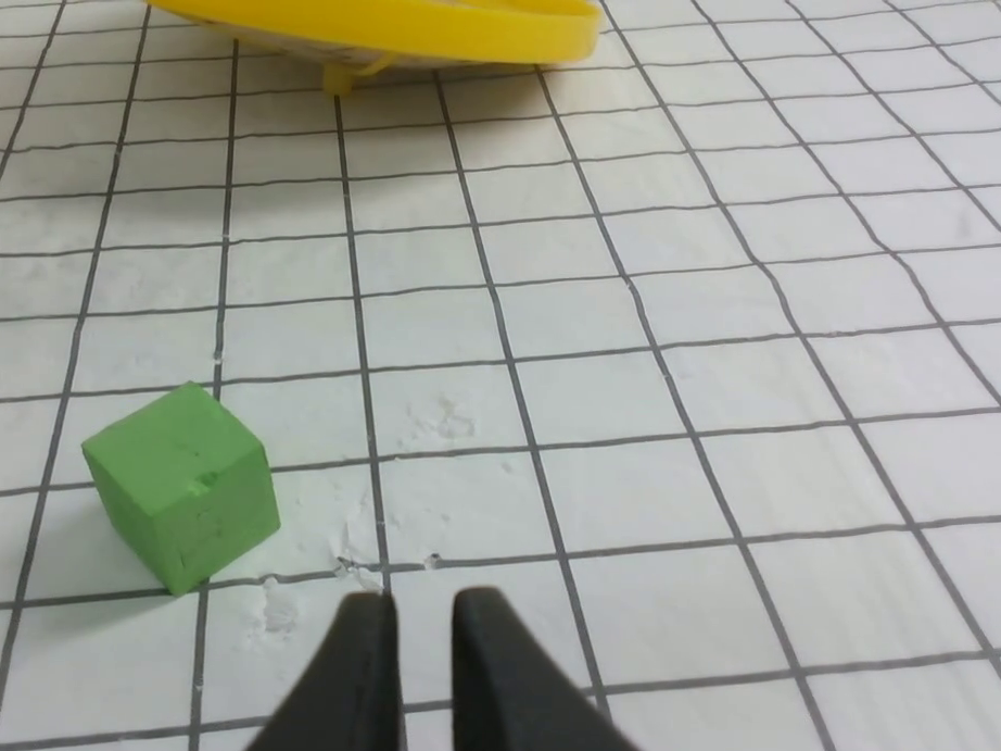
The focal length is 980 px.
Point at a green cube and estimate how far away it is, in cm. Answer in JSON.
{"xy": [179, 460], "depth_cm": 24.9}
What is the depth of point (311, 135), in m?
0.447
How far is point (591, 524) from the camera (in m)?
0.276
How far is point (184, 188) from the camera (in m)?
0.418
